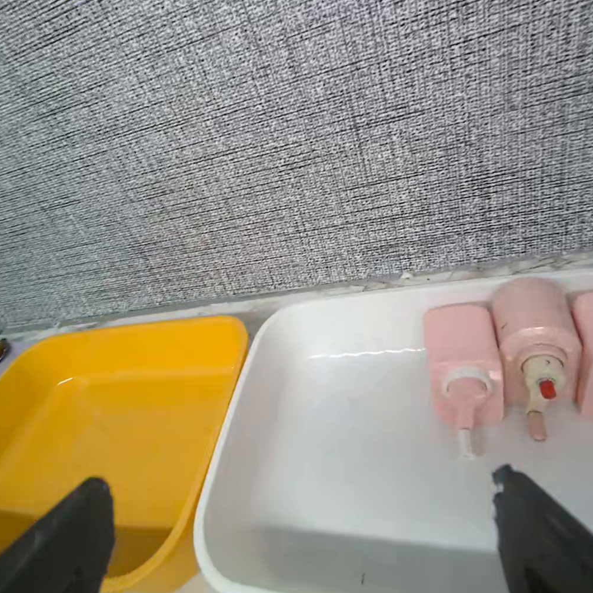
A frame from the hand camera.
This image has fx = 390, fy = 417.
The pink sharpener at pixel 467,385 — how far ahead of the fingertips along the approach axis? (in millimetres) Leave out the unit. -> 173
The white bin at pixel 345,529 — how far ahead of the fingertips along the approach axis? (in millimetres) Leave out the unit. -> 143
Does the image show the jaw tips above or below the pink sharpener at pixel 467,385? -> Below.
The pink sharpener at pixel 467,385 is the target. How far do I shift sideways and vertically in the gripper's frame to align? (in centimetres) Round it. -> right: 12, down: 11
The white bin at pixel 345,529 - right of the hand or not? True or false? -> True.
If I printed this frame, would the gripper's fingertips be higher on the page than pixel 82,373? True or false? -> False.
